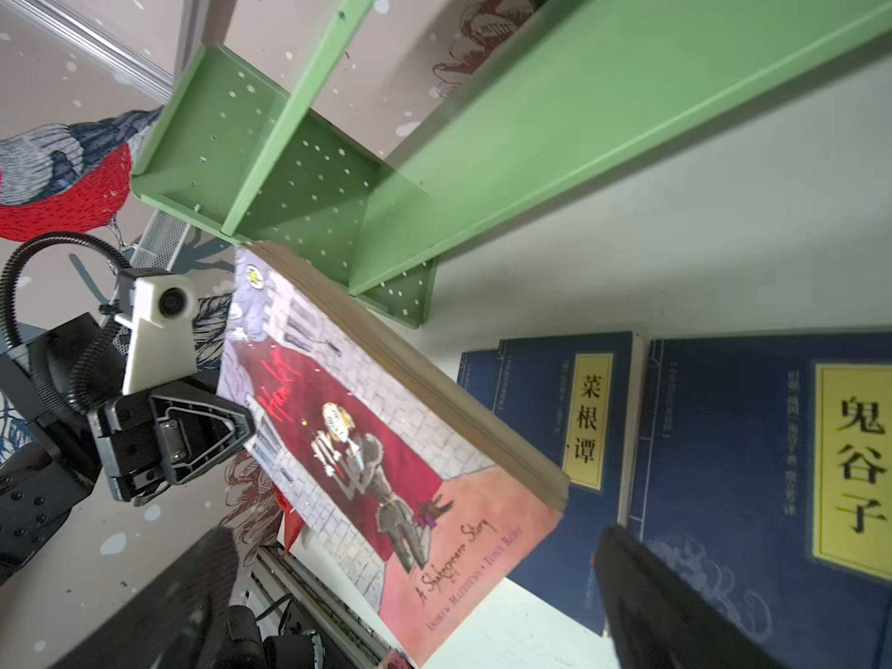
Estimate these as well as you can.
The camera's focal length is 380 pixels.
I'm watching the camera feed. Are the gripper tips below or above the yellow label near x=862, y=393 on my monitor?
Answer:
below
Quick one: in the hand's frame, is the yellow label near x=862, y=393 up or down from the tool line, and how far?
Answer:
2.4 cm down
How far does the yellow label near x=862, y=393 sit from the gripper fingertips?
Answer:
24.2 cm
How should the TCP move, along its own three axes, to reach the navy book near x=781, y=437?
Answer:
20.0 cm right, then 5.4 cm down, then 9.4 cm forward
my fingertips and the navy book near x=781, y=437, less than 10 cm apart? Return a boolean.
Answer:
false
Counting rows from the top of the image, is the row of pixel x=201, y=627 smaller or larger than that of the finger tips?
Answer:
larger
